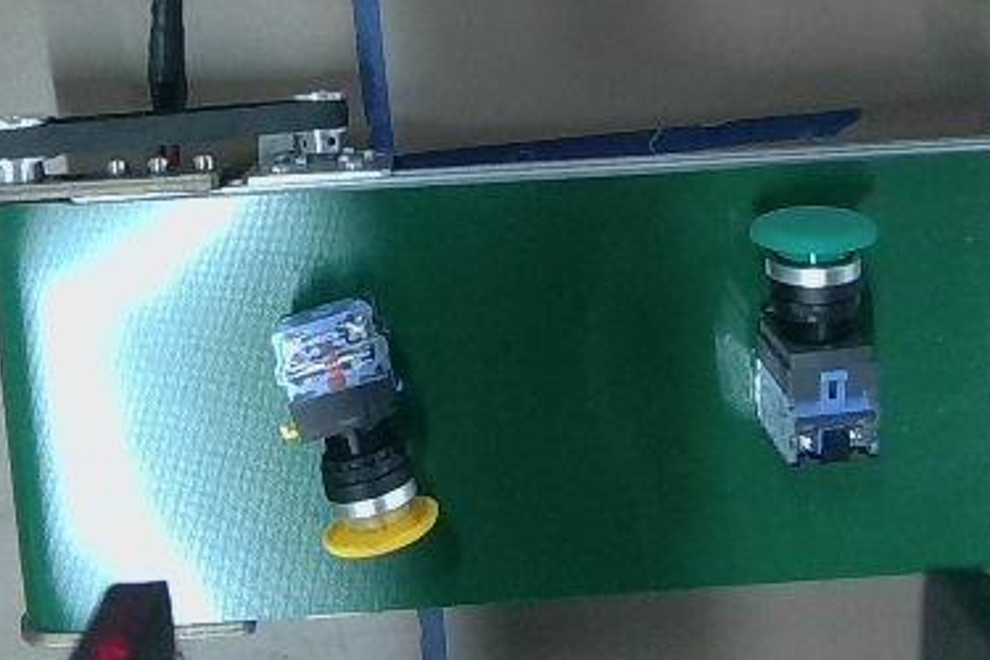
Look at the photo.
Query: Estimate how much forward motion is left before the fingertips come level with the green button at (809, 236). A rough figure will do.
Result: 24 centimetres
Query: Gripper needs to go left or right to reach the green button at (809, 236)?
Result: right
